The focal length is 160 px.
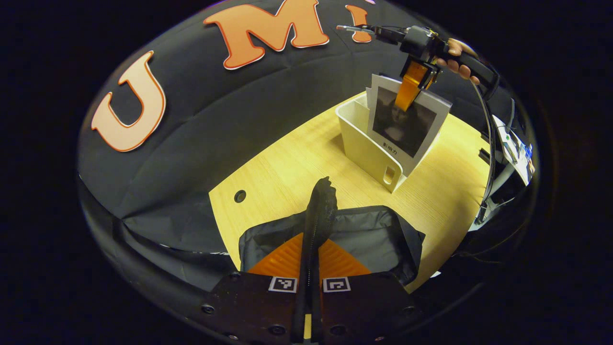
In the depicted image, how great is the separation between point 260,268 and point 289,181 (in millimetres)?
444

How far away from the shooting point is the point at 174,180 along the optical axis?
1.412 feet

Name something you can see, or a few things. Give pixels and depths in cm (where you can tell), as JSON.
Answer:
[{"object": "table", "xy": [287, 163], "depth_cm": 56.7}, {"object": "dark schoolbag", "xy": [378, 235], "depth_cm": 31.3}, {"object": "white bookshelf", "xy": [361, 148], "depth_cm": 38.9}, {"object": "portrait cover", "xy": [407, 127]}]

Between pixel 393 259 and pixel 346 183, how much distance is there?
0.292 metres

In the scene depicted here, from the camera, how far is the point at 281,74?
38.7 cm

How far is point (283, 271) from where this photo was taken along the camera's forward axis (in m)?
0.076

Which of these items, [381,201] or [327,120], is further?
[327,120]

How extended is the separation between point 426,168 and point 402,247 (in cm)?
31.8

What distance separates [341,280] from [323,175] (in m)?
0.445

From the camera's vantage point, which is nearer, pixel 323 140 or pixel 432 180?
pixel 432 180

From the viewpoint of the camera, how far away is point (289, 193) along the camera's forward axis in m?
0.495

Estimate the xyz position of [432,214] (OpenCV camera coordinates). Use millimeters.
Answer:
(380, 130, 326)

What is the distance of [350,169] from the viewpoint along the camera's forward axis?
48.6 centimetres

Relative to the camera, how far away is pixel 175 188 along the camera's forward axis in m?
0.456

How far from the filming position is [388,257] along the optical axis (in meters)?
0.272

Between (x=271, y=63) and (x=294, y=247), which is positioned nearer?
(x=294, y=247)

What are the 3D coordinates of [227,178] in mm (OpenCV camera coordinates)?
(-339, 13, 606)

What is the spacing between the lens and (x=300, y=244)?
113 mm
